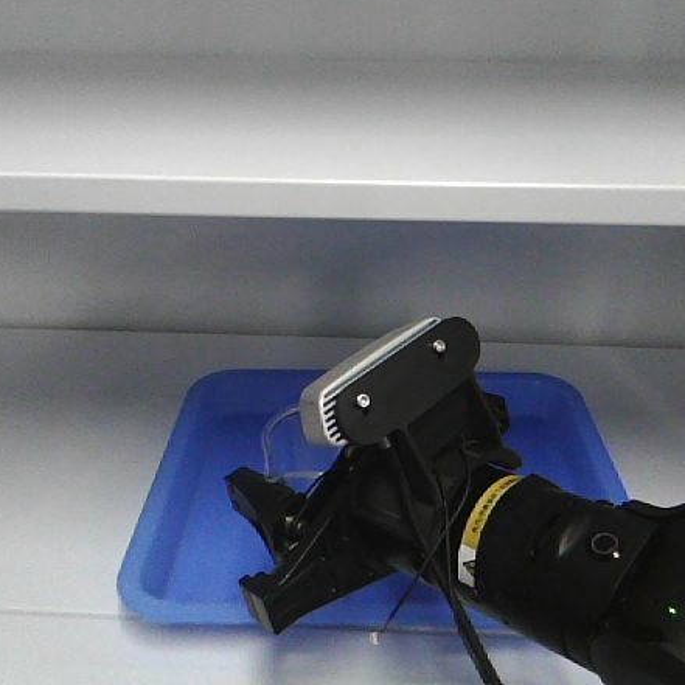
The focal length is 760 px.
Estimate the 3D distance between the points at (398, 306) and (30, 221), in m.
0.389
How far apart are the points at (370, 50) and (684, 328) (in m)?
0.427
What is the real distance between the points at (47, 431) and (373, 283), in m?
0.341
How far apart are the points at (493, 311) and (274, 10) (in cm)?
36.1
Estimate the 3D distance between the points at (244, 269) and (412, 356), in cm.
50.9
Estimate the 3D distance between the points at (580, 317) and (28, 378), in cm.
55.0
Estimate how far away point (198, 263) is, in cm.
78.8
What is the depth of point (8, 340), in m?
0.789
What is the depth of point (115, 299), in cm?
81.3
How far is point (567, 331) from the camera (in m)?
0.796
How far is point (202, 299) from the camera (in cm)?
80.8
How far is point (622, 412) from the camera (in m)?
0.677
